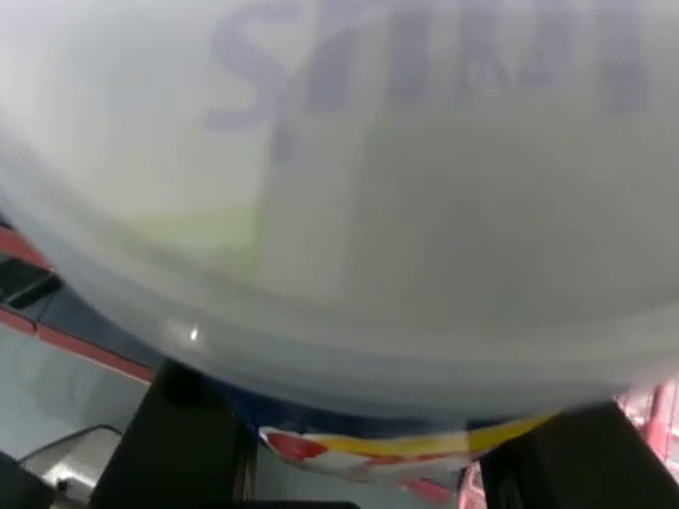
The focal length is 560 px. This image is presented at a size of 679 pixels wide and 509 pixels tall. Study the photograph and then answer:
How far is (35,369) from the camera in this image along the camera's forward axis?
3.836ft

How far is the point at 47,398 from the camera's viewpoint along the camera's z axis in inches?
45.13

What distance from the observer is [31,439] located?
1117 millimetres

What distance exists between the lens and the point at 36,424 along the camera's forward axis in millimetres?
1127

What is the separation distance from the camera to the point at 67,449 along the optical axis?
36.26 inches

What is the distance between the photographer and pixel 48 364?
3.844 feet

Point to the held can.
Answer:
(383,156)

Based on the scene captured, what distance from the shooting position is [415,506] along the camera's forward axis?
1.08 m
